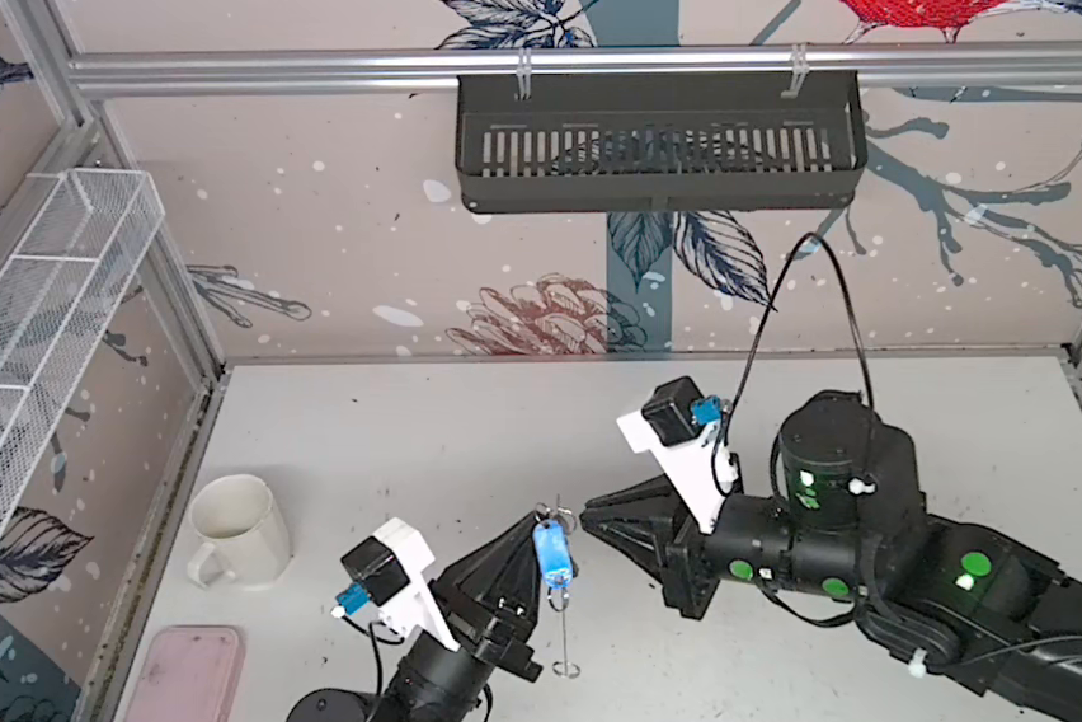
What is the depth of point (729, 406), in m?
0.552
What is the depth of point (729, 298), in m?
1.245
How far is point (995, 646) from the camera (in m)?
0.479
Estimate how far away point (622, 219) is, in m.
1.146
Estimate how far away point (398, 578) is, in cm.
58.0
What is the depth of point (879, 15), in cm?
95.2
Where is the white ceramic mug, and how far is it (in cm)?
(234, 517), 100.9 cm
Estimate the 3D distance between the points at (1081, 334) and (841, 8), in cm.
58.8
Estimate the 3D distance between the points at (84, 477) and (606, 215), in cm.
67.5
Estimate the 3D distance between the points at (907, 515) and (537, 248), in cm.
75.3
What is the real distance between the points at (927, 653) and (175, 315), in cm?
106.5
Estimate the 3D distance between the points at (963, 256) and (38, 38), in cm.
107.0
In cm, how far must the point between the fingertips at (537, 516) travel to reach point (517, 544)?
2.7
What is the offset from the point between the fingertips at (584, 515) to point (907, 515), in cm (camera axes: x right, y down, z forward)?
18.4, -1.1, -13.4
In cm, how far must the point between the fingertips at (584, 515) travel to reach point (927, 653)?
25.1
